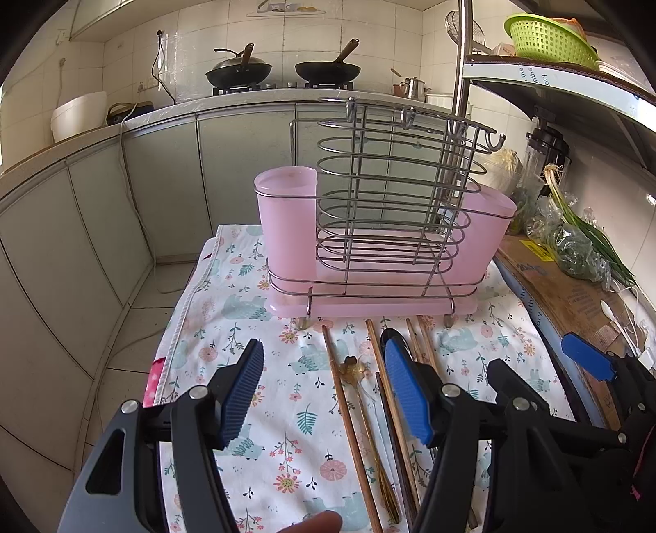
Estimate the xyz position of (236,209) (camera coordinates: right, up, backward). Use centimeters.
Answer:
(-39.6, 30.9, -103.2)

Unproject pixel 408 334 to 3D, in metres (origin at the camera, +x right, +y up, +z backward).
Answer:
(0.100, -0.067, -0.289)

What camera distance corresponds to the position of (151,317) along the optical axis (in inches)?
34.68

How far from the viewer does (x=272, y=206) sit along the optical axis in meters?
0.21

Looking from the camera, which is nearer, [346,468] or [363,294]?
[346,468]

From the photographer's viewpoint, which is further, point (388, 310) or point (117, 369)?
point (117, 369)

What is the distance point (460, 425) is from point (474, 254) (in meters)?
0.24

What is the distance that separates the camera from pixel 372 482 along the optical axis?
0.529 feet

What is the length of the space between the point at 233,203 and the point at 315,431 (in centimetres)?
101.8

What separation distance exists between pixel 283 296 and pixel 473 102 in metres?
1.20

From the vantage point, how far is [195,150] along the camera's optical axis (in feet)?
2.71

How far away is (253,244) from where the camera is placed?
0.41m

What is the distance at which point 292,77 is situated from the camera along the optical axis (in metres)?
1.10

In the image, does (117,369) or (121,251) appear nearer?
(117,369)

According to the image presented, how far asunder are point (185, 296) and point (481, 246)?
385 millimetres

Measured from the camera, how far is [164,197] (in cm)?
92.1

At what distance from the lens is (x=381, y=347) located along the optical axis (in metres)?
0.27

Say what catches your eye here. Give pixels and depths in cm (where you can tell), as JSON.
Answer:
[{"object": "wire utensil rack", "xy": [381, 229]}, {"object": "floral cloth", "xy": [286, 410], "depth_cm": 21.9}, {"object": "gold spoon", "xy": [356, 376], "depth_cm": 24.8}]
